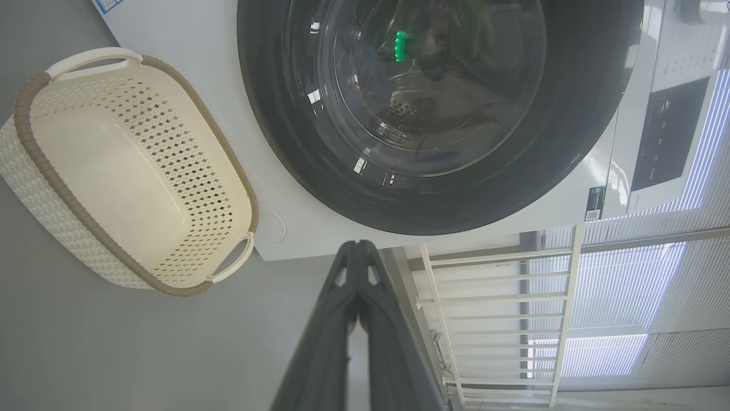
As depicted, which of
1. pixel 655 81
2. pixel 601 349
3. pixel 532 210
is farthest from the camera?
pixel 601 349

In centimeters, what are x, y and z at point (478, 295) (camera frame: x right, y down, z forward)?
(71.3, 60.5, 172.6)

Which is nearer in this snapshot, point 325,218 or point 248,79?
point 248,79

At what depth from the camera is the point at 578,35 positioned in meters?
0.29

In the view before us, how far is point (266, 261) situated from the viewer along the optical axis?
664 mm

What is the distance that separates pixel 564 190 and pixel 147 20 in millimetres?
652

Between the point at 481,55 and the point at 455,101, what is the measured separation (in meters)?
0.07

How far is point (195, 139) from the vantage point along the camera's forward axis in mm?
427

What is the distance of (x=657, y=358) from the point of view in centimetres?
164.9

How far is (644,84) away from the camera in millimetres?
324

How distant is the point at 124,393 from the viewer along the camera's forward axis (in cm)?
34.7

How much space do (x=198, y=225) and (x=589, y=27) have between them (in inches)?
23.98

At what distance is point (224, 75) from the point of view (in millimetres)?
399

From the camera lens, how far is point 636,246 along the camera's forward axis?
134.4 centimetres

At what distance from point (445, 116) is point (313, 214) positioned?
0.28m

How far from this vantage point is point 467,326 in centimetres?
179.1

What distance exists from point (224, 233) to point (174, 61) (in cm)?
27.3

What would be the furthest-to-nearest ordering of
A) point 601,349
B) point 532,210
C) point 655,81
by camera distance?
point 601,349, point 532,210, point 655,81

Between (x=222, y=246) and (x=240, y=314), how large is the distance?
209 mm

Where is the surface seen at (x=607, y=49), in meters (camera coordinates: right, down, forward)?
(0.258, -0.158, 0.281)

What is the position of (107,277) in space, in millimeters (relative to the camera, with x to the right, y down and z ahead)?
(-301, 91, 314)

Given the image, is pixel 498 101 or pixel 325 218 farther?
pixel 325 218

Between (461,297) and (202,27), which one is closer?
(202,27)
